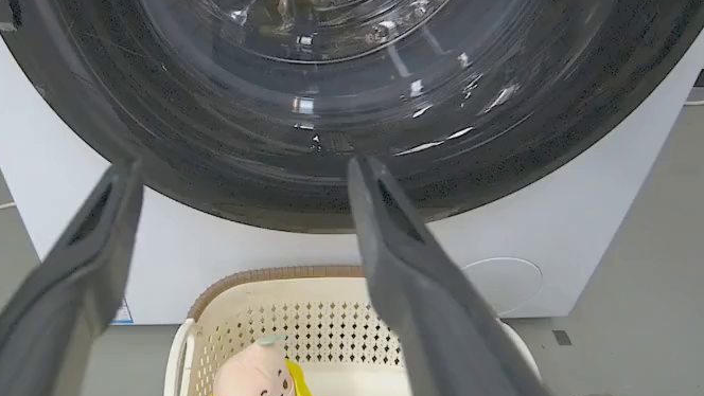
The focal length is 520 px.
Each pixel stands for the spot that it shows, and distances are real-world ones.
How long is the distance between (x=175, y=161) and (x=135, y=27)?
111 mm

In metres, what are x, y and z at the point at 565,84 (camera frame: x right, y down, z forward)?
(0.153, -0.084, 0.401)

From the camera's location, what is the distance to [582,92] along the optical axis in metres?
0.404

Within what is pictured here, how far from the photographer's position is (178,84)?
0.388m

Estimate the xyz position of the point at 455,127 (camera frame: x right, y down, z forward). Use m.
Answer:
(0.079, -0.056, 0.428)

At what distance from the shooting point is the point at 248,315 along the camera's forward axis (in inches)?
21.94

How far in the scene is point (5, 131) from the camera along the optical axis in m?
0.401

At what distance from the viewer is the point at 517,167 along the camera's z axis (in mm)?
444

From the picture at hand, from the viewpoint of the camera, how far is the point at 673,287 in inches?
30.51

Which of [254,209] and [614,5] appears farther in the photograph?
[254,209]

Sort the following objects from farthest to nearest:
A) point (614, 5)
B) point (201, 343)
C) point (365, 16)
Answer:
point (201, 343) → point (365, 16) → point (614, 5)

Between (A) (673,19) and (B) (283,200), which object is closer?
(A) (673,19)

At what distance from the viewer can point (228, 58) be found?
0.421m

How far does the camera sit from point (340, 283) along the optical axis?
0.558 meters

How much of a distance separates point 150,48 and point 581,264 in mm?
503

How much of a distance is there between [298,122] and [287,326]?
25.9cm

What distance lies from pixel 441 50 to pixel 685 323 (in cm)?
52.8

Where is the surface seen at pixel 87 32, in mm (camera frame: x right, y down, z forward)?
(-188, -117, 334)

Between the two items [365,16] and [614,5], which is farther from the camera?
[365,16]

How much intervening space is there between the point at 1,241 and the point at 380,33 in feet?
2.199

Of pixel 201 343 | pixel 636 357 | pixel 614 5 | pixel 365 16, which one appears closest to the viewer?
pixel 614 5

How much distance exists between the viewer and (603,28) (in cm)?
37.6

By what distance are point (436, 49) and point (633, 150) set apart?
0.684 feet
